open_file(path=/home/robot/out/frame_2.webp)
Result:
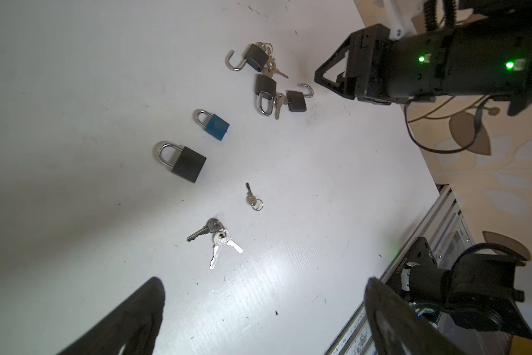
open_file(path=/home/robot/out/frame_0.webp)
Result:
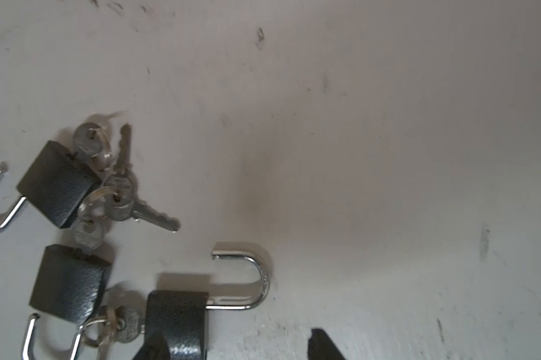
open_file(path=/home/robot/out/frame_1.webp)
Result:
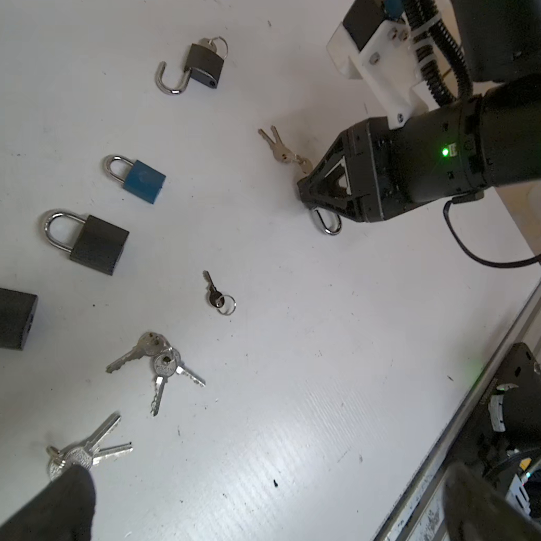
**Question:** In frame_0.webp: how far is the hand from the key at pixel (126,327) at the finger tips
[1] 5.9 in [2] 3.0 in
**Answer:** 2

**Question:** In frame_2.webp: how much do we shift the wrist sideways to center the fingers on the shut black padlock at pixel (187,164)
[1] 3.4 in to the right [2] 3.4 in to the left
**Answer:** 2

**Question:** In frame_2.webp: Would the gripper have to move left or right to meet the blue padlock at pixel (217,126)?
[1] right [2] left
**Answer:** 2

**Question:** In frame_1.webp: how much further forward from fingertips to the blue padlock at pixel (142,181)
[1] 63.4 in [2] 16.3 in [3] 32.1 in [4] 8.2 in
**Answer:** 4

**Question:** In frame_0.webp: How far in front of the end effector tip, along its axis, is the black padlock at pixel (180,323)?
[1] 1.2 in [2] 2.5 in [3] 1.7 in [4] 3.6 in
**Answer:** 1

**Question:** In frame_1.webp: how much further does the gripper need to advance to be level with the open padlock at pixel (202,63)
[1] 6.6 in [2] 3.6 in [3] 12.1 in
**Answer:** 3

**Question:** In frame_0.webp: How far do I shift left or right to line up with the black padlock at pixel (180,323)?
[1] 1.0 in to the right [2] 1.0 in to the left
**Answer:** 2

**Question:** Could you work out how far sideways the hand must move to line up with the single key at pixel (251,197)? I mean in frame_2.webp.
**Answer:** 0.6 in to the left.

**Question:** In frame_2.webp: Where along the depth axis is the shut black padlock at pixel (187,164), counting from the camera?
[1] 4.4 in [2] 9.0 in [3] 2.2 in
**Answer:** 2

